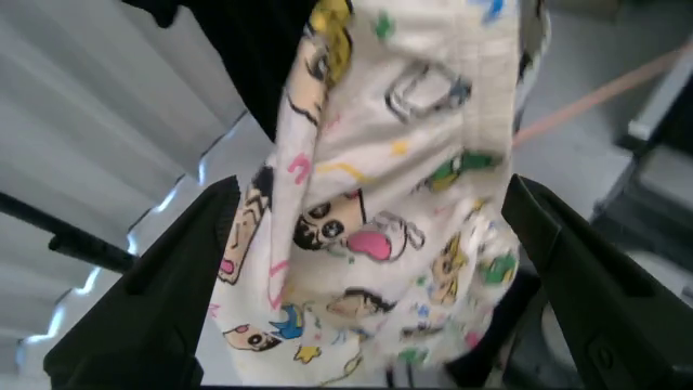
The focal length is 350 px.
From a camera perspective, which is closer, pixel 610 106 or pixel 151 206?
pixel 610 106

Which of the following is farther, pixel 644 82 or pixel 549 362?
pixel 644 82

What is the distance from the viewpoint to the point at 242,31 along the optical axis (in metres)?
0.607

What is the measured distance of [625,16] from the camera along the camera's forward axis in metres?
1.370

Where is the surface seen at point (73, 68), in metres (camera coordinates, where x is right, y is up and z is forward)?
(-0.805, 0.386, 1.031)

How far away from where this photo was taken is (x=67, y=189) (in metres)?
1.203

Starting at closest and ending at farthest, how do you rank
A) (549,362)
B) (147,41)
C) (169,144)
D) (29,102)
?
(549,362)
(29,102)
(147,41)
(169,144)

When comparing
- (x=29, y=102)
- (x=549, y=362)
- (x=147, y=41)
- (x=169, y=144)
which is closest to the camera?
(x=549, y=362)

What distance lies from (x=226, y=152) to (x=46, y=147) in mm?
619

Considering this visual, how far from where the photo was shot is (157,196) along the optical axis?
148.9 cm

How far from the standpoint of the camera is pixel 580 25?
140.0 cm

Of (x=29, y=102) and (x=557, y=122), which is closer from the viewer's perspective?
(x=29, y=102)

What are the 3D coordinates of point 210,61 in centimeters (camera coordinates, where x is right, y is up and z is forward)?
(-52.3, 53.9, 137.2)

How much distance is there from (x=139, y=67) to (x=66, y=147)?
1.156 ft

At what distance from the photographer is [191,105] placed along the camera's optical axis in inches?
55.62

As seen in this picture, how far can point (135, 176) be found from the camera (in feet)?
4.497

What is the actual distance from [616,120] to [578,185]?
318 mm

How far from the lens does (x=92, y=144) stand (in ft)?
3.891

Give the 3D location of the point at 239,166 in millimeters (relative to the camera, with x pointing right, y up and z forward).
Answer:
(-438, 134, 1484)

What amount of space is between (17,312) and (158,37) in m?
1.112

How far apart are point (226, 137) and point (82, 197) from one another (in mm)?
594

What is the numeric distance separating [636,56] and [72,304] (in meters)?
2.346

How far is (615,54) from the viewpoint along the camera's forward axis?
4.300ft
